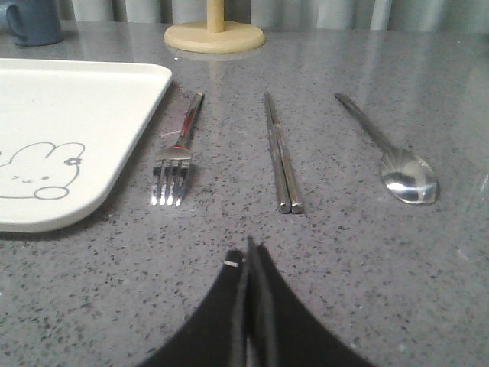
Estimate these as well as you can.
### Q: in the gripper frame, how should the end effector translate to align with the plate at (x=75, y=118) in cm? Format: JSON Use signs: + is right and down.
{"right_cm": -15, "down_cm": 0}

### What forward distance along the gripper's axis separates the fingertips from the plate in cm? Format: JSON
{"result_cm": 23}

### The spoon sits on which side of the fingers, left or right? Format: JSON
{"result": "right"}

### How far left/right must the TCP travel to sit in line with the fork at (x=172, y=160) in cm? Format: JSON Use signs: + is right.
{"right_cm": -5}

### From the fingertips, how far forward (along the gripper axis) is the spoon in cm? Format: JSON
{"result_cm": 15}

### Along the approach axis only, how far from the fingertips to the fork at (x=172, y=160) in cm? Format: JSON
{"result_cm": 14}

